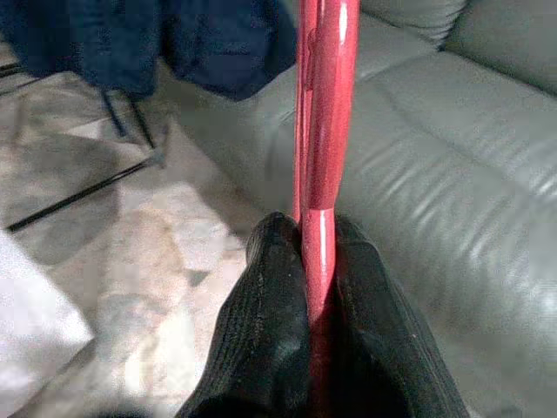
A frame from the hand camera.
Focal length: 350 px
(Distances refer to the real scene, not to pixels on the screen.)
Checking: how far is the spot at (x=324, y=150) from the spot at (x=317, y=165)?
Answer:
0.3 cm
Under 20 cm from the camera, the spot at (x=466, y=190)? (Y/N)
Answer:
N
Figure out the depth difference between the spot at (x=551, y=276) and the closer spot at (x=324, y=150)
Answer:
32.1 cm
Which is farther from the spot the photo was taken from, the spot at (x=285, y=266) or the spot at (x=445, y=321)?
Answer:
the spot at (x=445, y=321)
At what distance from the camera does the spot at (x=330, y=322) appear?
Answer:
6.6 cm
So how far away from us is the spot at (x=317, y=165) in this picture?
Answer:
6.4 cm
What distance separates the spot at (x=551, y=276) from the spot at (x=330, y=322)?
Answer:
43.6 cm
